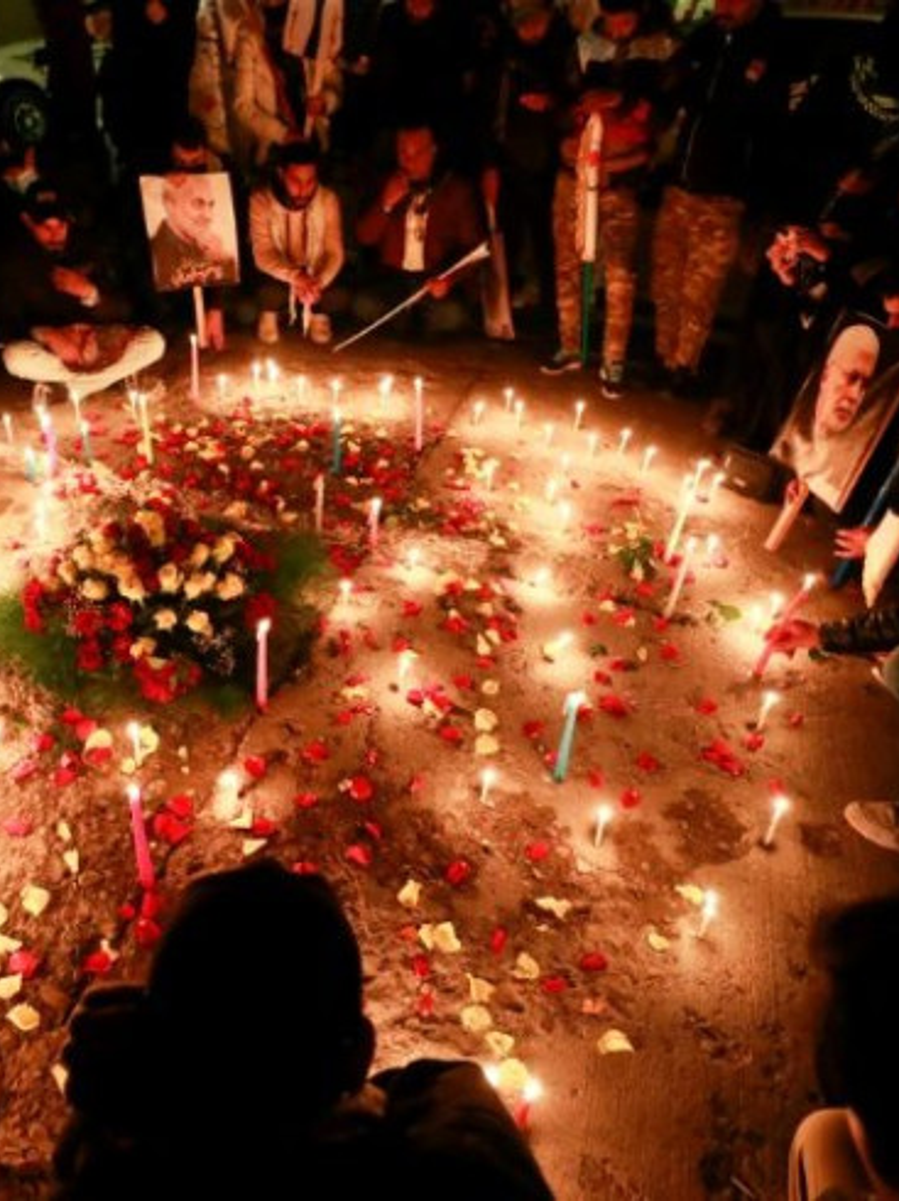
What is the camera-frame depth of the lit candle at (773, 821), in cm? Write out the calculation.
Edge pixels: (783, 793), (768, 849)
Actual size parallel to the image plane ≈ 25.9 cm
Size in the image = √((783 − 768)² + (849 − 793)²) = 58 px
Focal length ≈ 810 px
Distance from the camera = focal length × actual size ÷ size in the image = 810 × 25.9 ÷ 58 = 361.7 cm
